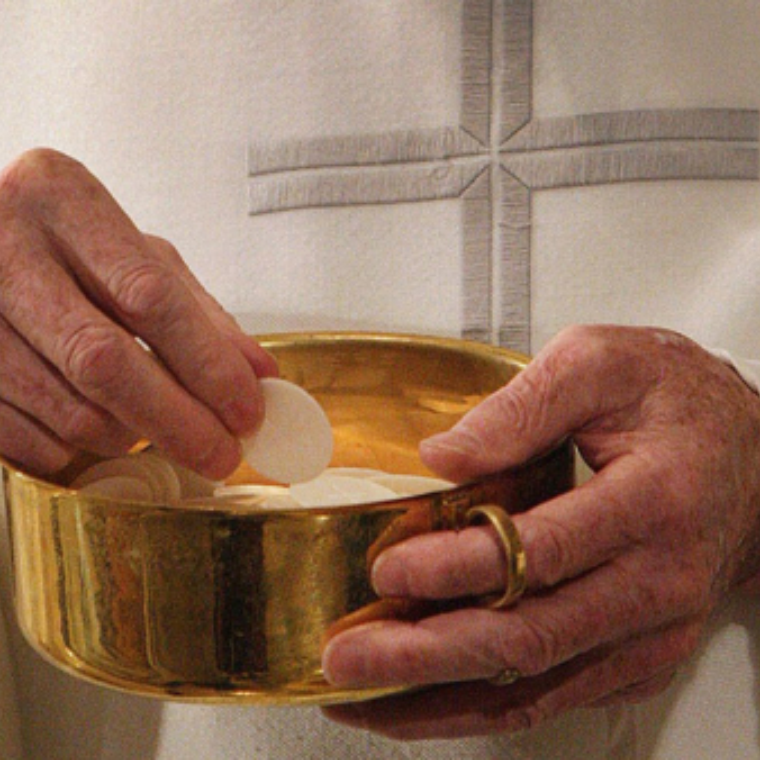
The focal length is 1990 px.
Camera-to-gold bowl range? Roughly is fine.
About 55 cm from the camera.

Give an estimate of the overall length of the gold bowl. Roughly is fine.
16 cm.

